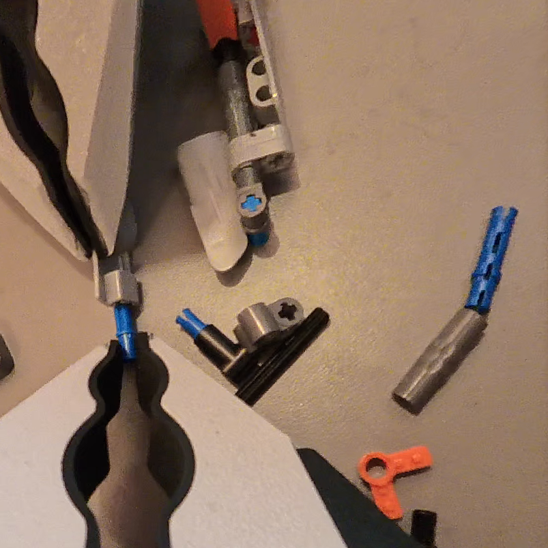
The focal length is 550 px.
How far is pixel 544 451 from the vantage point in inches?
5.18

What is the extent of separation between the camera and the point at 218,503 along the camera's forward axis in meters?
0.079

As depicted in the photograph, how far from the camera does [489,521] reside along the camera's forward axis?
127mm

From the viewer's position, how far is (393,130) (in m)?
0.161

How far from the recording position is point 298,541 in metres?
0.075

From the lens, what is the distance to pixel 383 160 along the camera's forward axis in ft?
0.521

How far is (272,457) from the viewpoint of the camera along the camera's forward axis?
92 mm

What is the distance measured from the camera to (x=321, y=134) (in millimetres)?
163
